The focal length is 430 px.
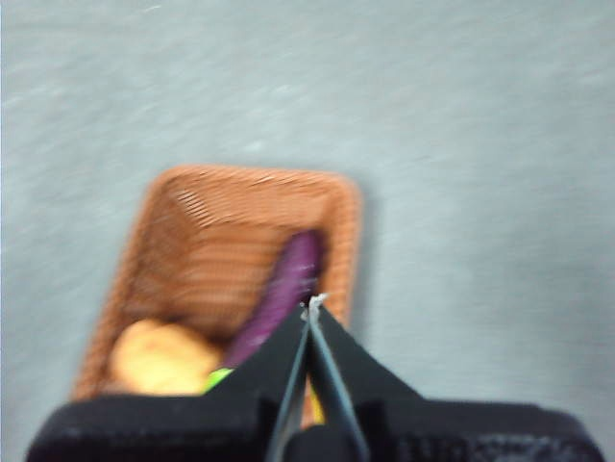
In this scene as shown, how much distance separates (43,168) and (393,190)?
15.32 inches

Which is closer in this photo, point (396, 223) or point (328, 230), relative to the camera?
point (328, 230)

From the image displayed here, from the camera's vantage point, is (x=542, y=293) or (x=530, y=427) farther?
(x=542, y=293)

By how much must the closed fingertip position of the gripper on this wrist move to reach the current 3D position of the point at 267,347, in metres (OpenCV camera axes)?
(-0.011, 0.001, -0.035)

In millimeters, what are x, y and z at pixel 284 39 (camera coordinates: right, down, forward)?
(-39, -242, 556)

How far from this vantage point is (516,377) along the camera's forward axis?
36.4 centimetres

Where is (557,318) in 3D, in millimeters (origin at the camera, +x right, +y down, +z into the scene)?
(213, 78, 382)

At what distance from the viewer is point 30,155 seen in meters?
0.499

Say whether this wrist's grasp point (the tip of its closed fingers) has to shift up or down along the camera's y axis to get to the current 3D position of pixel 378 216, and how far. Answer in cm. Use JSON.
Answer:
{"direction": "up", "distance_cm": 4.0}

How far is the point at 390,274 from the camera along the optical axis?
1.347ft

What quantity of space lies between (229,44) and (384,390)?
0.561m

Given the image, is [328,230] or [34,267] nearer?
[328,230]

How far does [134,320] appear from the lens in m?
0.361

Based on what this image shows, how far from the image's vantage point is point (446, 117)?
0.484 m

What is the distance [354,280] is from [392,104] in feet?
0.713

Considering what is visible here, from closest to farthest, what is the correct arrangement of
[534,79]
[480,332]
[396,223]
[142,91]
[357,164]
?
[480,332] < [396,223] < [357,164] < [534,79] < [142,91]

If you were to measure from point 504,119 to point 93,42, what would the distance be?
1.723ft

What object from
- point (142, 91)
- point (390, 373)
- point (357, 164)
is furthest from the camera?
point (142, 91)

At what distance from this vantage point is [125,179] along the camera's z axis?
478mm

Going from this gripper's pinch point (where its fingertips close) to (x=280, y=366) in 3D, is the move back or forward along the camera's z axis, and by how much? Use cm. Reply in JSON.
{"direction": "back", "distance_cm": 4.3}

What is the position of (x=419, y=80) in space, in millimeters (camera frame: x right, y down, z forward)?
(122, -175, 511)

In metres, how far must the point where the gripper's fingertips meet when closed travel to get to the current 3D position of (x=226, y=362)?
0.213

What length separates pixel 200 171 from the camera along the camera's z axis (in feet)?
1.311

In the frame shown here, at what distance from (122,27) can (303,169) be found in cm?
34.2

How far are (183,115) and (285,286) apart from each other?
0.274 meters

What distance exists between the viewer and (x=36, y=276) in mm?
432

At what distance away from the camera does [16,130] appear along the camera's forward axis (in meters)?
0.517
